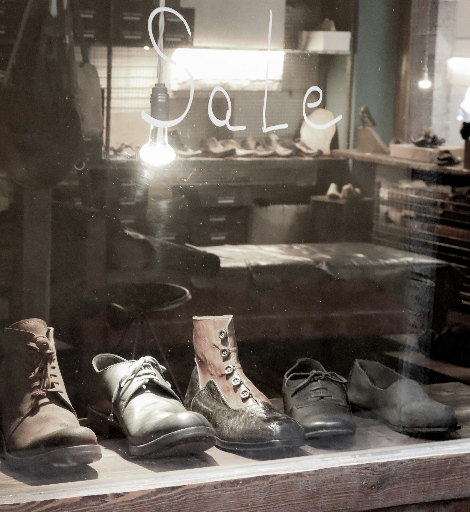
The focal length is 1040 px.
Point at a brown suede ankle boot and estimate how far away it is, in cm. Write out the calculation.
Pixel: (233, 393)
Edges: (192, 318), (266, 447)
Apparent size = sqrt((266 - 192)^2 + (447 - 318)^2) = 149 px
True size: about 24.6 cm
Distance from the camera = focal length * true size / apparent size = 1040 * 24.6 / 149 = 171.7 cm
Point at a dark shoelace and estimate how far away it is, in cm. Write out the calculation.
Pixel: (43, 368)
Edges: (43, 336), (43, 396)
Apparent size = 396 - 336 = 60 px
True size: about 9.5 cm
Distance from the camera = focal length * true size / apparent size = 1040 * 9.5 / 60 = 164.7 cm
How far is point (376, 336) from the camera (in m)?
1.94
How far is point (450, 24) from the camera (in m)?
1.87
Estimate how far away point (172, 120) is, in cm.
168.0
